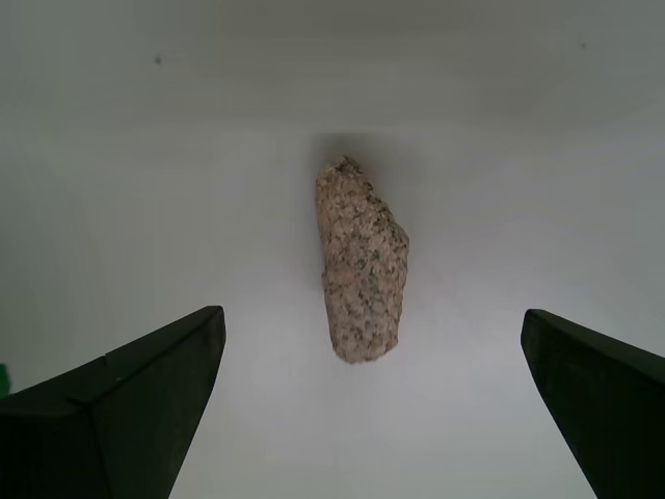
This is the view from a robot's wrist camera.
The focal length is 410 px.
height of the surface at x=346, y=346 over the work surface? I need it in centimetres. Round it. 3
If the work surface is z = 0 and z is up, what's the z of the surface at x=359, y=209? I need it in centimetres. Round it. 3
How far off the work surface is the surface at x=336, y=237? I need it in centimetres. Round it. 2
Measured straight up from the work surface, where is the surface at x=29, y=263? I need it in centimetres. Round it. 0
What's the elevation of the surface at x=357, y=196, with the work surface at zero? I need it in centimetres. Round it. 3
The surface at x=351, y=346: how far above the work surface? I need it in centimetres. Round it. 4
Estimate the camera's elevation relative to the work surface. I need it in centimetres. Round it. 16
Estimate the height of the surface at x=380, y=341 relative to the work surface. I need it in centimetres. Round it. 4
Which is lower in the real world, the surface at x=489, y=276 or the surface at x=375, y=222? surface at x=489, y=276
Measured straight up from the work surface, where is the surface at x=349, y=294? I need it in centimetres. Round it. 3
